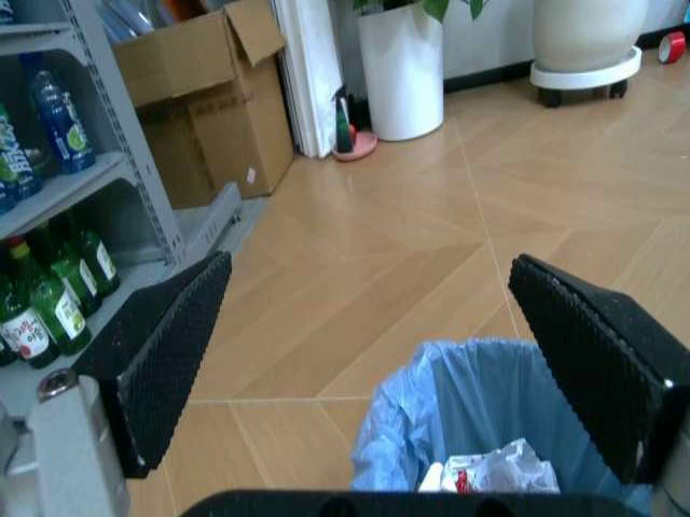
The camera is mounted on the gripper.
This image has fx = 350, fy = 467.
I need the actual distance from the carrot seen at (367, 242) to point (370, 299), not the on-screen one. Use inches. Not in the image.
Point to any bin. (486, 421)
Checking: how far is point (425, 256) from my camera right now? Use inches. 37.4
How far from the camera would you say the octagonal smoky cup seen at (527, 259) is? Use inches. Not in view.
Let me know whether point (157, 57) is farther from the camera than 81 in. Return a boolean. False
